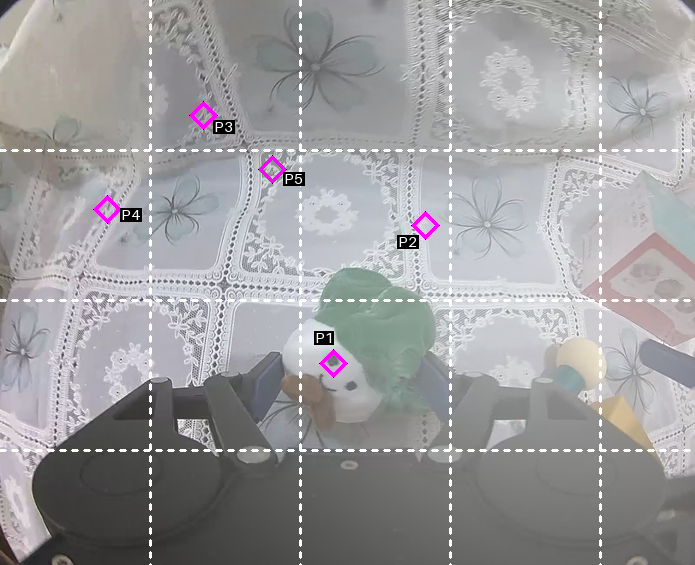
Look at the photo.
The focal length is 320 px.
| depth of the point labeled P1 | 12.4 centimeters. |
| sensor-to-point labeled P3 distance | 18.7 centimeters. |
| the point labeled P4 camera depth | 21.6 centimeters. |
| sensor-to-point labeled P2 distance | 22.8 centimeters. |
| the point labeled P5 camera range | 23.5 centimeters. |
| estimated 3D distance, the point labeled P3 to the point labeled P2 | 17.9 centimeters. |
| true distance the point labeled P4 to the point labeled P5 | 15.3 centimeters. |
